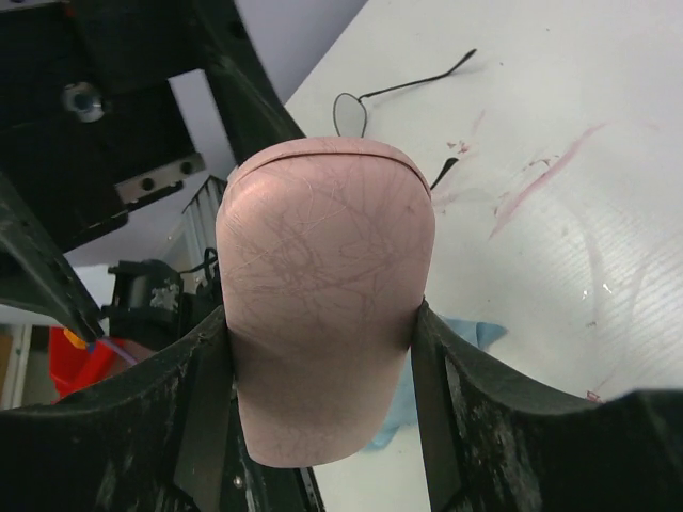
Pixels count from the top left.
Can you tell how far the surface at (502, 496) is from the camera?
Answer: That's 64 millimeters.
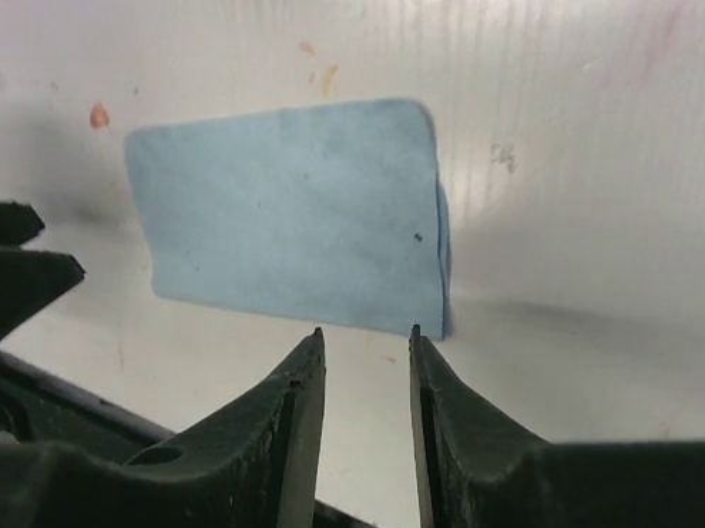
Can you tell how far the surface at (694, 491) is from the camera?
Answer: That's 30 millimeters.
